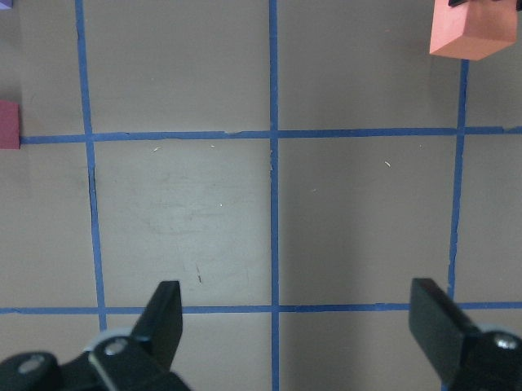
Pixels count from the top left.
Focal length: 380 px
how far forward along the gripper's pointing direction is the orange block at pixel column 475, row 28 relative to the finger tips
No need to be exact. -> In the gripper's forward direction, the gap from the tips to the orange block at pixel column 475, row 28 measures 0.22 m.
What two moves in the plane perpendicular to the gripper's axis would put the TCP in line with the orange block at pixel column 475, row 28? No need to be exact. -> The end effector points straight at the orange block at pixel column 475, row 28 after shifting 0.17 m to the right and 0.15 m up.
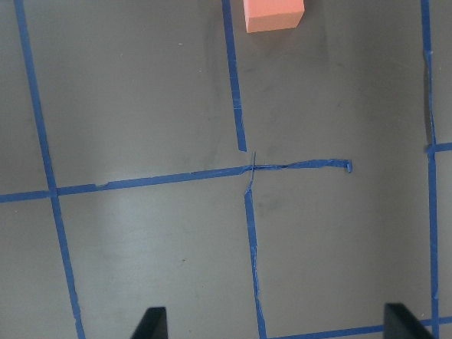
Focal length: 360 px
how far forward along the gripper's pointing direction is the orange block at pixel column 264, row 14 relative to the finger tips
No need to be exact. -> In the gripper's forward direction, the gap from the tips to the orange block at pixel column 264, row 14 measures 0.23 m.
